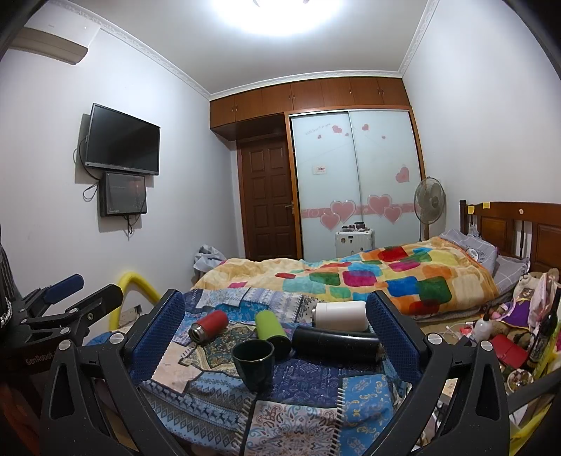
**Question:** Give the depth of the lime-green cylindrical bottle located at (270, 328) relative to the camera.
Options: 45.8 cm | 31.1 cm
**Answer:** 45.8 cm

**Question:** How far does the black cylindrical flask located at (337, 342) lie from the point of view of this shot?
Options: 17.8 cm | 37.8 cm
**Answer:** 37.8 cm

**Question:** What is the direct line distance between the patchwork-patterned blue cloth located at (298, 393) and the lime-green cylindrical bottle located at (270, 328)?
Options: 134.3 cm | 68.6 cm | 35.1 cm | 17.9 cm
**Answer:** 17.9 cm

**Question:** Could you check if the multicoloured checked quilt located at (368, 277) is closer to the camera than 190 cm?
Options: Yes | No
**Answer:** Yes

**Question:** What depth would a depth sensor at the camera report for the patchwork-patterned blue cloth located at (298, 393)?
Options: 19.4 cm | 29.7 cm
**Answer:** 29.7 cm

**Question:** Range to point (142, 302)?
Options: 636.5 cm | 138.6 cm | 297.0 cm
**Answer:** 138.6 cm

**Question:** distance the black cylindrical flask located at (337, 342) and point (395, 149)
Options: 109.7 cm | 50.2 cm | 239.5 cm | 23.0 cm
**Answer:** 239.5 cm

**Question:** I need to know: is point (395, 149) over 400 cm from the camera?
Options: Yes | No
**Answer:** No

